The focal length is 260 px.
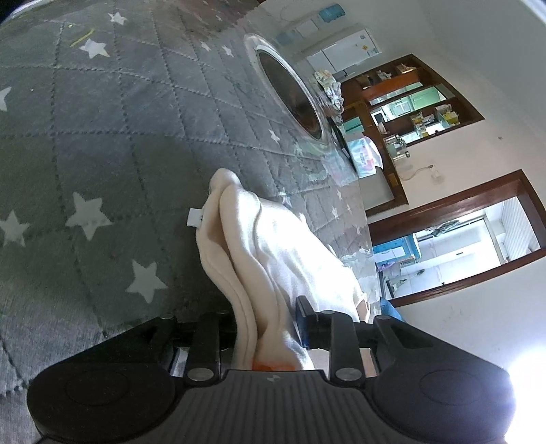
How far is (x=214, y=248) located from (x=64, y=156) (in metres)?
0.097

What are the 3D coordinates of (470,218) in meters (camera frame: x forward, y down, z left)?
(2.965, -0.322, -2.939)

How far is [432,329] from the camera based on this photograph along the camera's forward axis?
4.943 ft

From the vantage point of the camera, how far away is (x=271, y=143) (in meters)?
0.287

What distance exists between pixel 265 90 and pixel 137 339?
1.224 ft

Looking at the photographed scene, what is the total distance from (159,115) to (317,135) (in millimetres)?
405

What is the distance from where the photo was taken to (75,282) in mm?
84

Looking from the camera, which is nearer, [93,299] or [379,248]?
[93,299]

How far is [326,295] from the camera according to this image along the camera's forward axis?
0.229 m

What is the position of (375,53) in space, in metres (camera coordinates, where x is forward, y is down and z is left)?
(2.921, -2.886, -1.562)

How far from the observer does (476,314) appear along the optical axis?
1338mm

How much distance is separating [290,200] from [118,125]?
19.6 cm

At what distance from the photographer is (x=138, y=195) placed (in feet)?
0.410

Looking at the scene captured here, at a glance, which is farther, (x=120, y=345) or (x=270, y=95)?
(x=270, y=95)

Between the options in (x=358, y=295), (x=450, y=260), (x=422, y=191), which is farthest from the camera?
(x=450, y=260)

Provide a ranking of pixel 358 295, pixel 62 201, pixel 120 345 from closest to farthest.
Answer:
1. pixel 120 345
2. pixel 62 201
3. pixel 358 295

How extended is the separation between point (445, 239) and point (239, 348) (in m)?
4.242

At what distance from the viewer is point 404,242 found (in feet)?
9.060

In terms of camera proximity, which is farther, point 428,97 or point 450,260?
point 450,260

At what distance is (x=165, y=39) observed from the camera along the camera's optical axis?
0.574 feet

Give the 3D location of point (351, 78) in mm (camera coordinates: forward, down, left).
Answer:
(3696, -2856, -1355)

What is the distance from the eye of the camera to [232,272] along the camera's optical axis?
0.409 ft

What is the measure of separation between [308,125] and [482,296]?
71.80 inches
